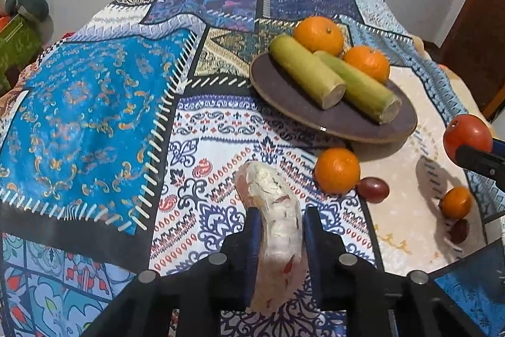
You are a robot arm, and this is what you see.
Question: What would you say the width of the small orange at x=338, y=169 is? Round it.
Answer: 4 centimeters.

Question: Compute the norm of the vector from the small orange at x=338, y=169 to the patterned cloth at x=129, y=131. Round it.
Answer: 19 centimeters.

